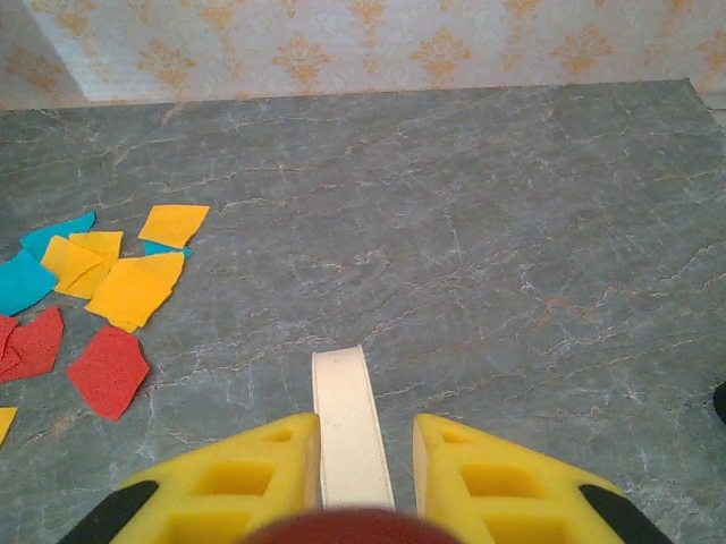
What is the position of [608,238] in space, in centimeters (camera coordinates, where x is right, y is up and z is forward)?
(19.9, 2.5, 36.4)

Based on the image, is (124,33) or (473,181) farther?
(124,33)

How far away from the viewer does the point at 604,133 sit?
0.430 m

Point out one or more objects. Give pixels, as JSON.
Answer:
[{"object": "cream handle", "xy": [340, 385]}]

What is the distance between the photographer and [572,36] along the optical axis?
0.430 metres

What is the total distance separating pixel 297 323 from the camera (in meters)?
0.336

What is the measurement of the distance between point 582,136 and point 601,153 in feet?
0.088

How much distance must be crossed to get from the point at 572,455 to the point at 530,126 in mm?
307

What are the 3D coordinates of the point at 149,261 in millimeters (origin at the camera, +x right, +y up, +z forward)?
(-183, 6, 369)

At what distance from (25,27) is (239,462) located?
54.4cm

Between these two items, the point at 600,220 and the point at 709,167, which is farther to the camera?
the point at 709,167

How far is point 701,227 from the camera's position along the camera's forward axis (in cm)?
36.7

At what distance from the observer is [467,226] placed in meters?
0.377

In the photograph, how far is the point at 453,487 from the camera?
6.3cm

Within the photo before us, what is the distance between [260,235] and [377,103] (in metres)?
0.197

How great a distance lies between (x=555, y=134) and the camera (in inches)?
16.99

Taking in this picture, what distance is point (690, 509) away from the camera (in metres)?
0.261

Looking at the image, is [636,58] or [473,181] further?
[636,58]
